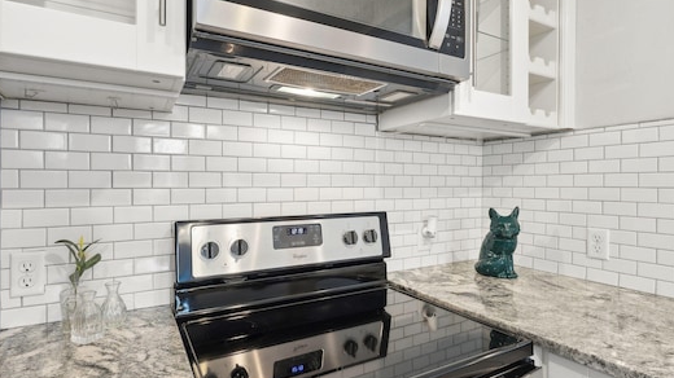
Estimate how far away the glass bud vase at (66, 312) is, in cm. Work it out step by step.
Edges: (70, 285), (63, 331)
Actual size ≈ 11.9 cm
Size in pixels = √((70 − 63)² + (331 − 285)²) = 47 px
Focal length ≈ 370 px
Distance = focal length × actual size / size in pixels = 370 × 11.9 / 47 = 93.7 cm
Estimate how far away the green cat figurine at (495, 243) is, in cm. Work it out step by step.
Edges: (515, 206), (510, 279)
Actual size ≈ 29.1 cm
Size in pixels = √((515 − 510)² + (279 − 206)²) = 73 px
Distance = focal length × actual size / size in pixels = 370 × 29.1 / 73 = 147.5 cm
